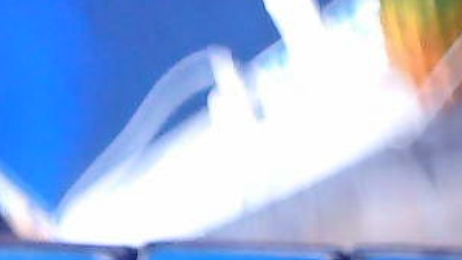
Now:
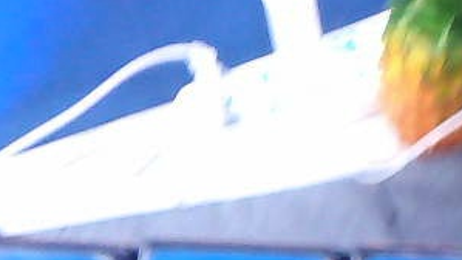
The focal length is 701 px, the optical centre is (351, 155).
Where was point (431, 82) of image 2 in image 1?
[428, 23]
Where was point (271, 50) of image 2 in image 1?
[278, 36]
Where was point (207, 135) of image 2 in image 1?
[243, 128]
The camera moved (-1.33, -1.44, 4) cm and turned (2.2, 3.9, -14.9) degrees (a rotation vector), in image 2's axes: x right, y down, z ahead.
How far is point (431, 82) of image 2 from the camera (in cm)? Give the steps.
Match in image 1: (428, 23)
Lens distortion: small
Without the rotation = (428, 23) rotated by (-2.2, -3.9, 14.9) degrees = (408, 69)
Disparity in x = 408 - 431 = -23 px
Pixels from centre = 408 - 351 = 57 px
Depth = (focal length · move right - pixels from centre · move ahead) / disparity = (701 · (-1.33) - 57 · 4) / (-23) = (-932.33 - 228) / (-23) = -1160.33 / (-23) = 50.4 cm
